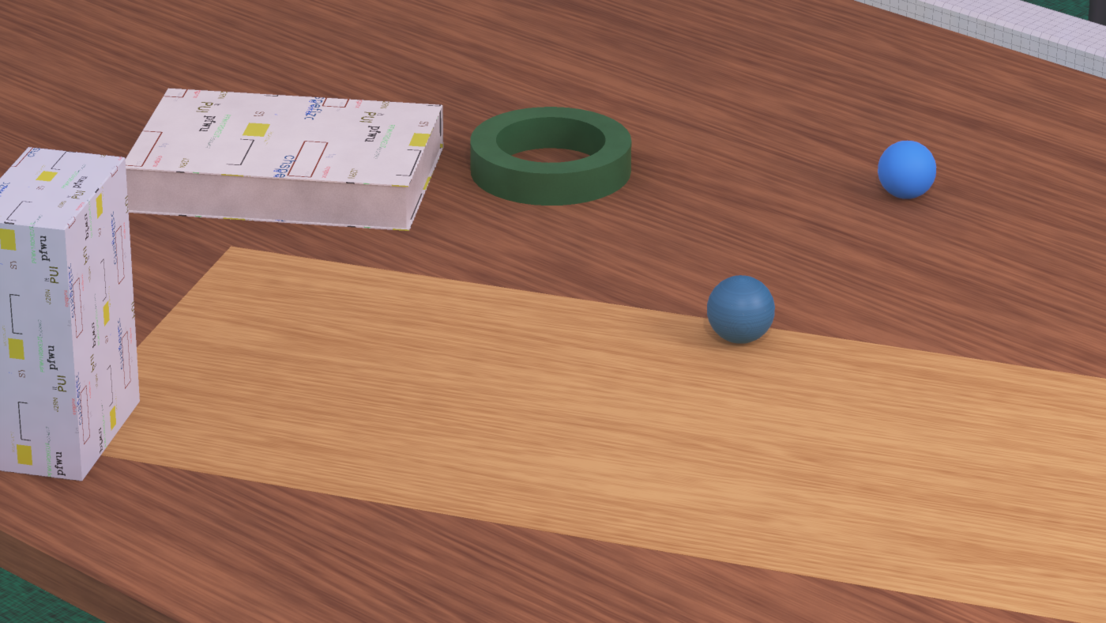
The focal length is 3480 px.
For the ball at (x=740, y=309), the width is 0.04 m.
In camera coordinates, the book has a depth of 2.36 m.
